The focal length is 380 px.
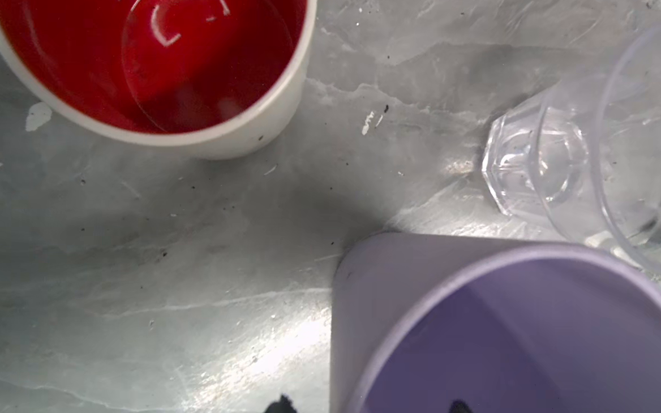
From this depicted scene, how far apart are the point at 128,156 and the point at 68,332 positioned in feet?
0.265

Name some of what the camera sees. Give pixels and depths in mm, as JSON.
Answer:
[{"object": "lilac tumbler", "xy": [524, 382], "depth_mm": 129}, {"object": "red-inside mug", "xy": [142, 11], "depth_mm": 175}]

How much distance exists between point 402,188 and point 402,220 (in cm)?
1.6

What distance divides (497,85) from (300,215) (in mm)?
125

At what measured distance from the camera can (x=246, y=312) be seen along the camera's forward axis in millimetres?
195

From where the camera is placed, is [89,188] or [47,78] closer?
[47,78]

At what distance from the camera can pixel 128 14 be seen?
0.173 metres

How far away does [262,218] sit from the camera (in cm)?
19.3

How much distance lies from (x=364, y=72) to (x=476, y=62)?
6.2 centimetres

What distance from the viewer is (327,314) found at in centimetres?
19.8

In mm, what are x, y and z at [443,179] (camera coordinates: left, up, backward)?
(-61, 14, -200)

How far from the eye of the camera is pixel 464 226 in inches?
7.96

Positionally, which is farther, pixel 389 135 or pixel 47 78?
pixel 389 135

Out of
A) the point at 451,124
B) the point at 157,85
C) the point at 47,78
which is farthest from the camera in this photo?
the point at 451,124

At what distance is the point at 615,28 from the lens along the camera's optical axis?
0.204 metres

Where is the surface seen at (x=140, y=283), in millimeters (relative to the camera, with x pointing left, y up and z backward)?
(88, -34, -190)

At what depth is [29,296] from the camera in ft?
0.610

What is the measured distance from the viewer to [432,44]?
0.195 m
